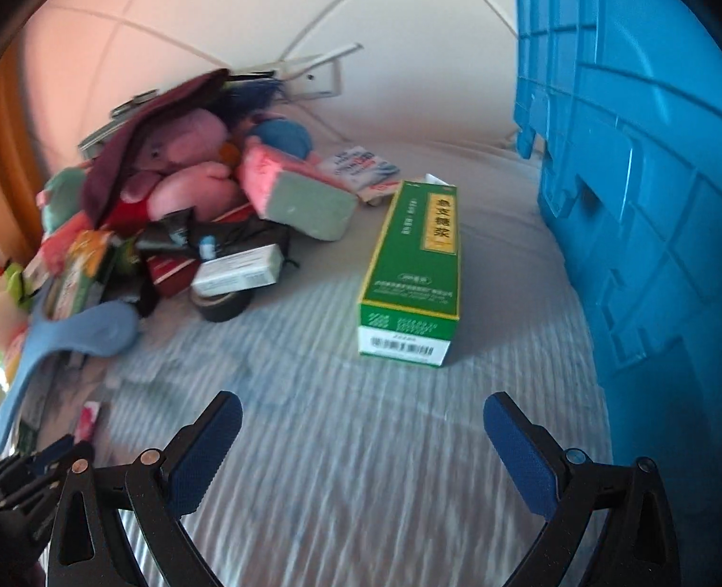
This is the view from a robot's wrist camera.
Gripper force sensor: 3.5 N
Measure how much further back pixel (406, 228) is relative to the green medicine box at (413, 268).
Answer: The extra depth of pixel (406, 228) over the green medicine box at (413, 268) is 28 millimeters.
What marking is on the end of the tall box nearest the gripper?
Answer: There is a black barcode on a white strip.
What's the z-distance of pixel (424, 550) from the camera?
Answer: Along the camera's viewing axis, pixel (424, 550) is 102 millimeters out.
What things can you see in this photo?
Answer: Green box, plush toys, black tape roll, small white box, blue plastic item, pale cloth, gripper jaws
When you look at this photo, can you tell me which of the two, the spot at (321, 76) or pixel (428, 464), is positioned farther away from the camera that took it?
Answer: Between pixel (428, 464) and the spot at (321, 76), the one that lies farther from the camera is the spot at (321, 76).
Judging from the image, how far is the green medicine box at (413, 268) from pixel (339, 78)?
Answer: Straight-line distance, the green medicine box at (413, 268) to pixel (339, 78): 442 millimeters.
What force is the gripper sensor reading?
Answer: 3.5 N
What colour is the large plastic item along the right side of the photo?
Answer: It is bright blue.
